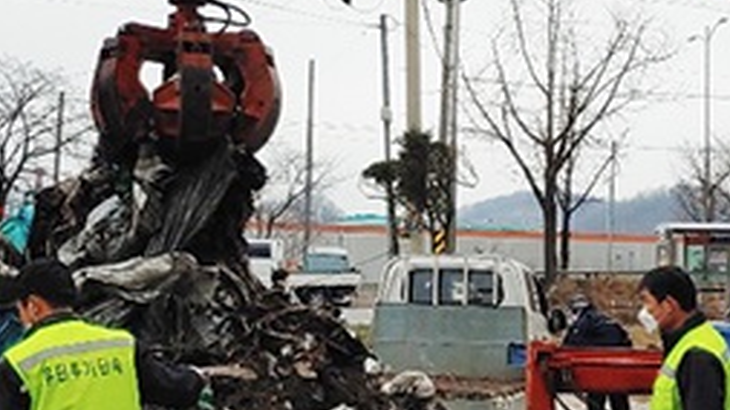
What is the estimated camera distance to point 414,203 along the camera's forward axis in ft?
73.6

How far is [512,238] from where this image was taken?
5773 centimetres

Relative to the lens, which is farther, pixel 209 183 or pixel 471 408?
pixel 471 408

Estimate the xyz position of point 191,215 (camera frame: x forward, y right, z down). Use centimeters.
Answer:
(696, -99, 6)

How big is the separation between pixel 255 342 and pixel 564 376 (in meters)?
2.07

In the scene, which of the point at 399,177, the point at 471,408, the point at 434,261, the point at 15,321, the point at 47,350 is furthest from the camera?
the point at 399,177

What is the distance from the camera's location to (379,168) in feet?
80.9

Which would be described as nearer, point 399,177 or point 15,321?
point 15,321

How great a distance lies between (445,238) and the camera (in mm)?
23054

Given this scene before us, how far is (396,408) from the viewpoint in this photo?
7478 mm

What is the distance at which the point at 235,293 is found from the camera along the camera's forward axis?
7405mm

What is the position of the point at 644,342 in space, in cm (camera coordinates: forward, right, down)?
(2276, 527, 257)

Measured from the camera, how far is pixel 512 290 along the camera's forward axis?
12.2 m

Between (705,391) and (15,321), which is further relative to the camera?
(15,321)

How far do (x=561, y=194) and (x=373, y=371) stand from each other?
2516cm

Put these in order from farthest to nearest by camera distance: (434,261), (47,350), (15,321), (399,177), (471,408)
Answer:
(399,177) → (434,261) → (471,408) → (15,321) → (47,350)

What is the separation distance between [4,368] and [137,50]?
9.28ft

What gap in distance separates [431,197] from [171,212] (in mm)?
15969

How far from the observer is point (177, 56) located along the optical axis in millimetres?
6822

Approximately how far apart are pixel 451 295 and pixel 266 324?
15.7 feet

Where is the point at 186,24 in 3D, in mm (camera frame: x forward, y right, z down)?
(6894, -1014, -1025)

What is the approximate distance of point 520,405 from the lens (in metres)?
10.7

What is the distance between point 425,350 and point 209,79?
5.66 metres
